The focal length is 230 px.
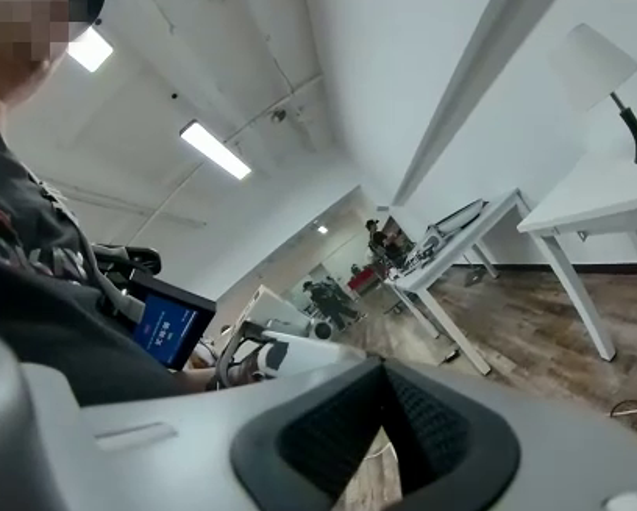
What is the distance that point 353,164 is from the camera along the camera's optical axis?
372.4 cm

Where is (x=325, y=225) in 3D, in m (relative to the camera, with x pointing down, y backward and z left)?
(-0.594, -4.743, -0.131)

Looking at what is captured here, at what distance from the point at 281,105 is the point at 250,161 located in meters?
1.039

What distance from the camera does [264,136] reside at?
119.18 inches

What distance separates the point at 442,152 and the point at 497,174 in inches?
21.94

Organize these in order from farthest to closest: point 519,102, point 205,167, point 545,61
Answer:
point 205,167, point 519,102, point 545,61

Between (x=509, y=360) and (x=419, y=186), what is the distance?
206.4cm

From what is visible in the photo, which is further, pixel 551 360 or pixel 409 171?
pixel 409 171

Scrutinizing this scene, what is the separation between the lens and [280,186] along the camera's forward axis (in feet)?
12.935

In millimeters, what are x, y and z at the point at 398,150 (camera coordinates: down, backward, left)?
(-993, -1991, -720)

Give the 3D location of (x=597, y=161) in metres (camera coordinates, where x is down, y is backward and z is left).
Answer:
(-0.317, -0.394, -0.901)

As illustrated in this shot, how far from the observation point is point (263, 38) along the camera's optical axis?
1.684 m

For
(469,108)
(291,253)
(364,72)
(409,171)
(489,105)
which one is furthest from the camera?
(291,253)

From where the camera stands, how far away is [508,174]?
43.25 inches

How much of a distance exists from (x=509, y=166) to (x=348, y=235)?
366.1 centimetres

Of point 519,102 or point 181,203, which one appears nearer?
point 519,102

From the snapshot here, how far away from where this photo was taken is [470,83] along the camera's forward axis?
3.001 feet

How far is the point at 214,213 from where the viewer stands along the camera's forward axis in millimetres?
4146

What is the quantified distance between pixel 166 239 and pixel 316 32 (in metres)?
3.716

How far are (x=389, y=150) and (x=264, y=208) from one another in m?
2.424

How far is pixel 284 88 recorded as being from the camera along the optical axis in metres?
2.387

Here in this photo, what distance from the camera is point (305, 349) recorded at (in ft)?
0.482
